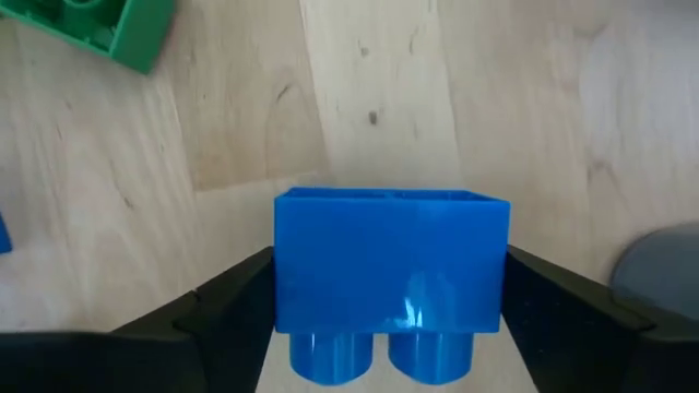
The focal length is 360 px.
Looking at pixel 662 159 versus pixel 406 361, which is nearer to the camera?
pixel 406 361

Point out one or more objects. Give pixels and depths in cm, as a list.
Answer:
- blue brick (390, 272): 9.2 cm
- green brick (94, 26): 10.0 cm
- table (524, 120): 12.7 cm

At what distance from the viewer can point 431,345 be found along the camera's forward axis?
9.6 cm

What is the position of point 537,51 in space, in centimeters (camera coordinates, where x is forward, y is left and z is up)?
(12.6, -6.7, 5.3)

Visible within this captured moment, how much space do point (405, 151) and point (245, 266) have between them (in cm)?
6.8

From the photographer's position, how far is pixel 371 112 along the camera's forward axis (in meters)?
0.12

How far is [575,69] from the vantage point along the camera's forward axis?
12.7 cm

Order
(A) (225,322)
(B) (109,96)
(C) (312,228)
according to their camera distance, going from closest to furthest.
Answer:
(A) (225,322)
(C) (312,228)
(B) (109,96)

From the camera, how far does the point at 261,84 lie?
12.1 cm

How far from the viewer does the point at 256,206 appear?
0.406 feet

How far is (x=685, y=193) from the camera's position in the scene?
132 millimetres

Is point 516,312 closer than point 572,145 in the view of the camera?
Yes

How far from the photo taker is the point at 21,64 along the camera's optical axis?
11.7 cm

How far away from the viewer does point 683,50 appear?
5.05 inches

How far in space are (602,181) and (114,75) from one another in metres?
0.18

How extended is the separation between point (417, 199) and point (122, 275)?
10.6 cm

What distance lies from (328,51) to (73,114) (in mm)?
90

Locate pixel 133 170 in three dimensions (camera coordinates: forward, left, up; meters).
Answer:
(0.121, 0.075, 0.010)
